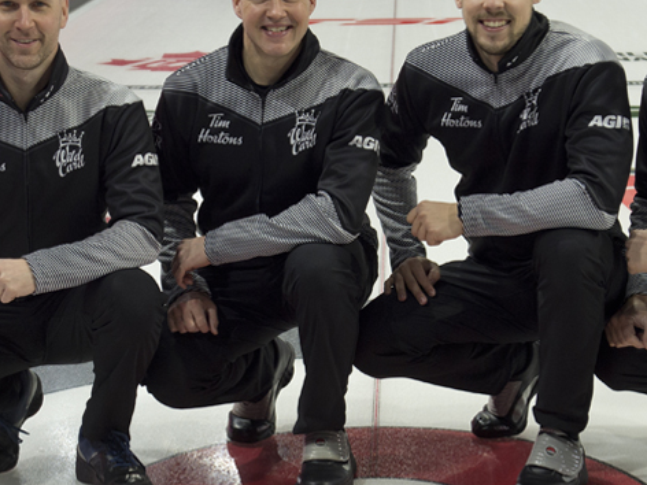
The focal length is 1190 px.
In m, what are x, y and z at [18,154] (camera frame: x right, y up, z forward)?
(-0.64, 0.18, 2.49)

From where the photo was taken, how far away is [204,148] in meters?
2.64

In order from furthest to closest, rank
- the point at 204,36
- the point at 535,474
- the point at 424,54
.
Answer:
1. the point at 204,36
2. the point at 424,54
3. the point at 535,474

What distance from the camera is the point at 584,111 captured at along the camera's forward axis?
249 centimetres

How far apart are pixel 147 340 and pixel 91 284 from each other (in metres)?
0.18

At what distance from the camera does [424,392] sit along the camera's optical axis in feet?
9.79

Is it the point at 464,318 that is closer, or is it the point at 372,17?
the point at 464,318

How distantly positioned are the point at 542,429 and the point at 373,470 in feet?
1.24

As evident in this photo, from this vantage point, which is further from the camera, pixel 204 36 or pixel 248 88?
pixel 204 36

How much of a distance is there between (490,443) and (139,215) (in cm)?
93

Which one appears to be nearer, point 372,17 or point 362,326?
point 362,326

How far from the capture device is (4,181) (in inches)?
98.0

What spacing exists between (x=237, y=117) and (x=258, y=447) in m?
0.74

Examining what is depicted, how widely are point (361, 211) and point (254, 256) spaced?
25 cm

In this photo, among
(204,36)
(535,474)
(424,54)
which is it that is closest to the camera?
(535,474)

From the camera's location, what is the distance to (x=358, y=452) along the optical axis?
8.62ft

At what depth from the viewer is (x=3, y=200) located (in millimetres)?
2501

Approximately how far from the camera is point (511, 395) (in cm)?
268

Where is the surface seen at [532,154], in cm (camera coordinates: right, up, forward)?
(46, 19, 258)

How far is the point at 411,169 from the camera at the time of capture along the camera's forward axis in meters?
2.80

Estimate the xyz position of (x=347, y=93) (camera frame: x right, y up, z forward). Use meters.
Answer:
(0.05, 0.32, 2.59)

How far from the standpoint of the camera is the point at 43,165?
2.49m

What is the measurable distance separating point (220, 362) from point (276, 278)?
214mm
